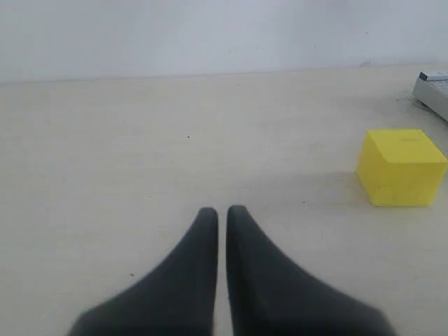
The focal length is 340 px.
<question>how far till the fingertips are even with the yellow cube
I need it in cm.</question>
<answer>21.6</answer>
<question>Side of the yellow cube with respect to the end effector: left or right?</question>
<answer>right</answer>
